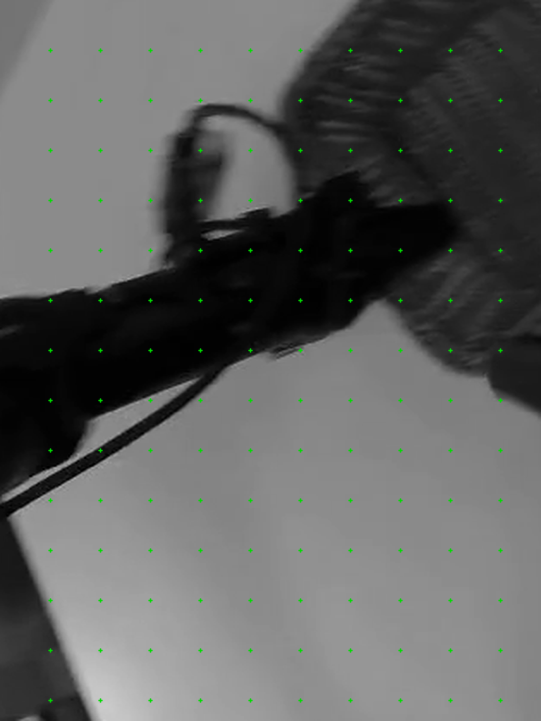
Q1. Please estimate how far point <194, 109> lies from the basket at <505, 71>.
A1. Approx. 11.0 in

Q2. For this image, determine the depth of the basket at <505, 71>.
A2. Approx. 21.8 in

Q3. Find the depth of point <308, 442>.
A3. Approx. 27.4 in

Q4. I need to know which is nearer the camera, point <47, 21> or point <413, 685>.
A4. Point <413, 685>

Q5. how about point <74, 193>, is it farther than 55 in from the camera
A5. No

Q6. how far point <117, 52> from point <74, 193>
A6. Approx. 4.9 in

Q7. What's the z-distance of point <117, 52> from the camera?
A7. Approx. 32.6 in

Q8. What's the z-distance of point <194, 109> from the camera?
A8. Approx. 30.1 in

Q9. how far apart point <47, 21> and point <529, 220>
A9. Approx. 20.8 in

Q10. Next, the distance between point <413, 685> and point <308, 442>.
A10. Approx. 6.5 in

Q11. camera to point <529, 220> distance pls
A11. Approx. 21.6 in

